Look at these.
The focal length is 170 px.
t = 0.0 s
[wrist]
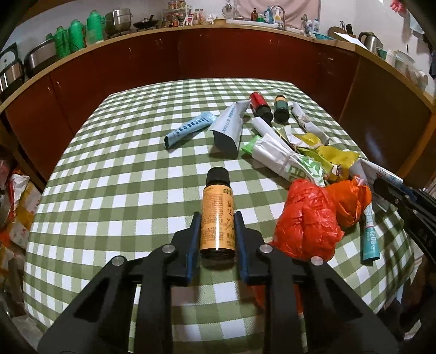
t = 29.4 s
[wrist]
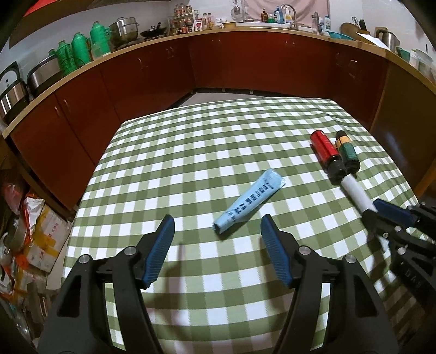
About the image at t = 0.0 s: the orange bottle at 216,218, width Probably around 2.2 centimetres.
